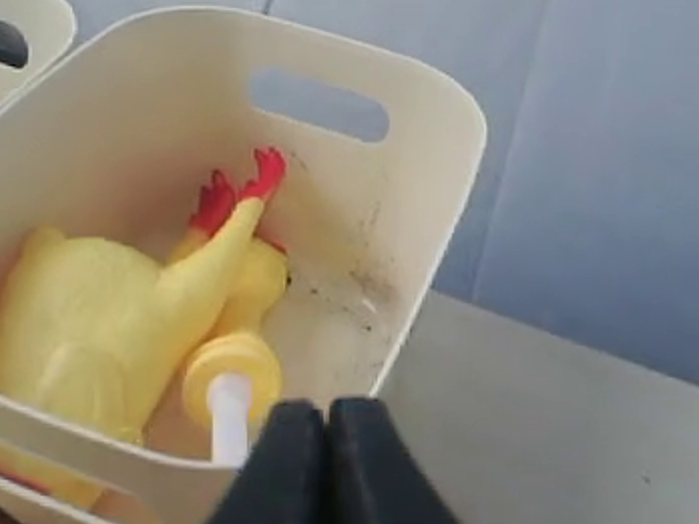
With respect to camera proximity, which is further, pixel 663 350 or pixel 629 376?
pixel 663 350

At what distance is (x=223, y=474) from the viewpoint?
27.3 centimetres

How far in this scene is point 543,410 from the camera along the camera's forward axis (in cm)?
49.5

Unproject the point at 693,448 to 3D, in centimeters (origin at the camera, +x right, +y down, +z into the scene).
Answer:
(16.6, 8.9, 49.0)

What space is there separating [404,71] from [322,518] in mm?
375

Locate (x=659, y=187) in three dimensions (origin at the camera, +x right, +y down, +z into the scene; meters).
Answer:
(0.183, -0.044, 0.590)

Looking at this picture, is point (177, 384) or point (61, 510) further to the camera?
point (177, 384)

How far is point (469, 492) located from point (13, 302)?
0.706 ft

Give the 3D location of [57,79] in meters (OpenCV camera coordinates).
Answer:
(-0.121, -0.076, 0.406)

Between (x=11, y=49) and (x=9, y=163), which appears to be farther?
(x=11, y=49)

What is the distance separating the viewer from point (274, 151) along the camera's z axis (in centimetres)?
50.2

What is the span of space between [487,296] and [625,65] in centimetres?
20.4

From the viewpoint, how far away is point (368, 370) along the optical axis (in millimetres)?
496

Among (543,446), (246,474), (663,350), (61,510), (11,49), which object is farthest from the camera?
(663,350)

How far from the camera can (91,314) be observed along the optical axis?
37.4 cm

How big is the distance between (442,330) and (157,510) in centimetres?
25.8

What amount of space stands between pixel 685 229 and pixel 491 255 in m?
0.130

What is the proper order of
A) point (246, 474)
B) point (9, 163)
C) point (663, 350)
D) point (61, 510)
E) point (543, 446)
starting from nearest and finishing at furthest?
point (246, 474) < point (61, 510) < point (9, 163) < point (543, 446) < point (663, 350)

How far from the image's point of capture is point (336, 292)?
0.532 m

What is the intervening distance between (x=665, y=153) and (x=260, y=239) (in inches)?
9.46

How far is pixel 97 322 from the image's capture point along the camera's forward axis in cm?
37.4

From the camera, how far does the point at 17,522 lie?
33.4 cm

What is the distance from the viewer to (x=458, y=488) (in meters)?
0.454
